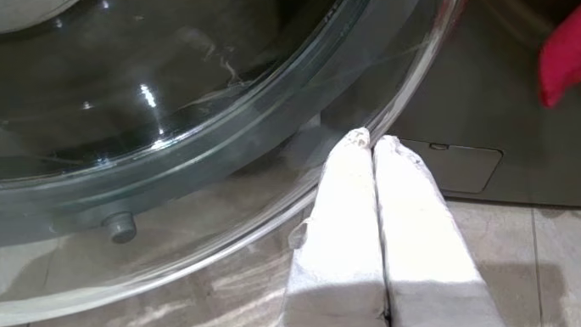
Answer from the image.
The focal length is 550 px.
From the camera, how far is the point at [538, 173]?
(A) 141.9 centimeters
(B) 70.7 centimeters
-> B
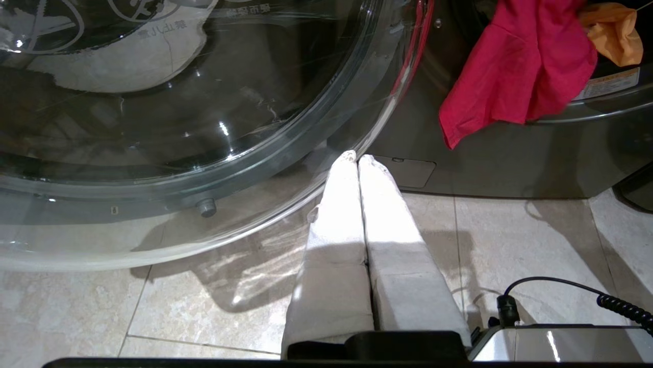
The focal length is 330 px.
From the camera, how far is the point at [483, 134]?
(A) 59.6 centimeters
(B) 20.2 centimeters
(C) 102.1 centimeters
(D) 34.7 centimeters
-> A
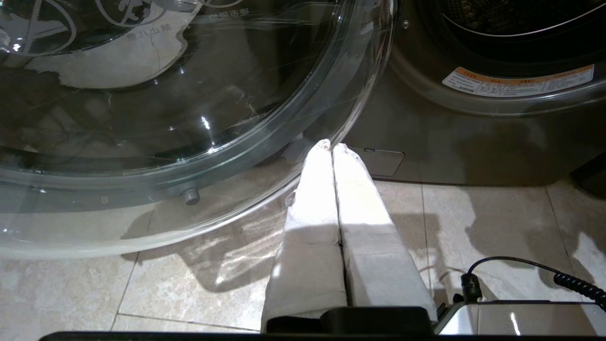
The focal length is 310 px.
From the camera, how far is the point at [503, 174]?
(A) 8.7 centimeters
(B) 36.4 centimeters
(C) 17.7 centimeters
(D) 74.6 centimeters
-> D
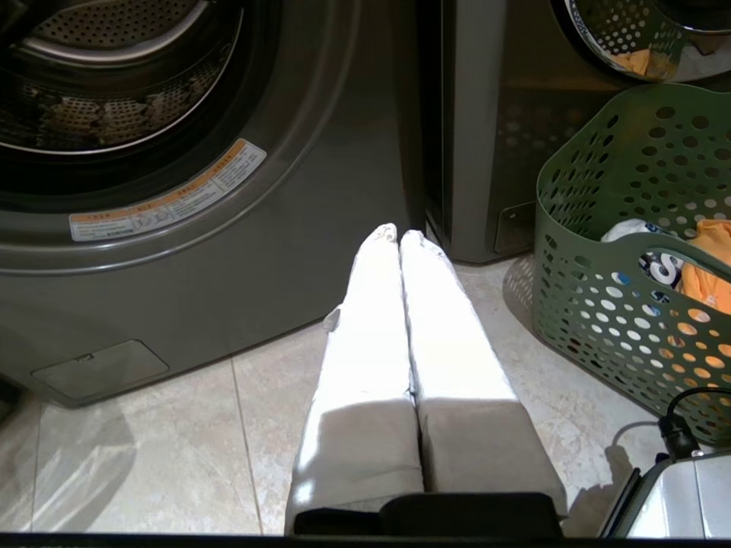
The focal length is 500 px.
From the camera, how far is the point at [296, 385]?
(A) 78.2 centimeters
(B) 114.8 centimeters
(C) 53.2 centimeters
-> A
